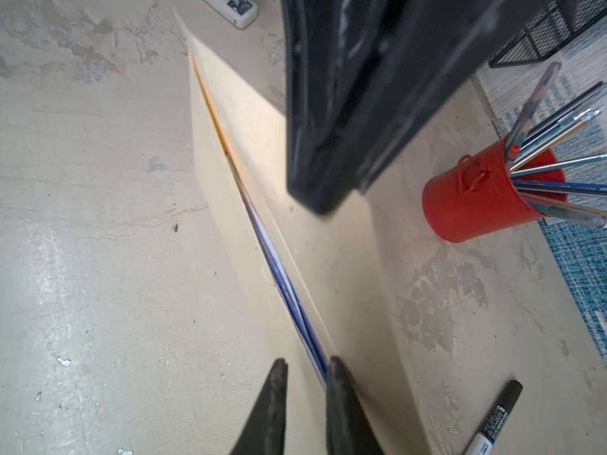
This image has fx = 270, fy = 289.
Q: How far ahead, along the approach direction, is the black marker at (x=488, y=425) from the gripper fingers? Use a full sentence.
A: The remaining forward travel before the fingers are even with the black marker at (x=488, y=425) is 123 mm.
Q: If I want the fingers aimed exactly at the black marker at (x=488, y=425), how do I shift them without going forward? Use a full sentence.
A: The end effector points straight at the black marker at (x=488, y=425) after shifting 207 mm right and 247 mm down.
